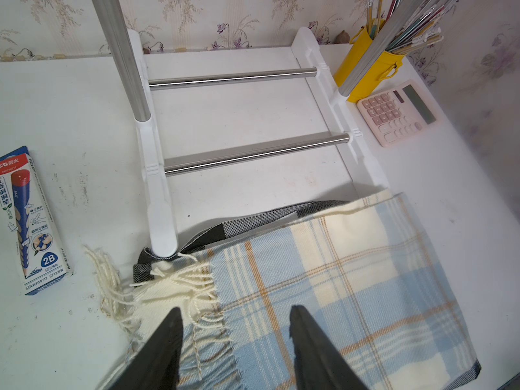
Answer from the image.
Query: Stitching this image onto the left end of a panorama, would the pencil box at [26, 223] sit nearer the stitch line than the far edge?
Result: no
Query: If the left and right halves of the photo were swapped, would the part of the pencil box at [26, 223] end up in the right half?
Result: yes
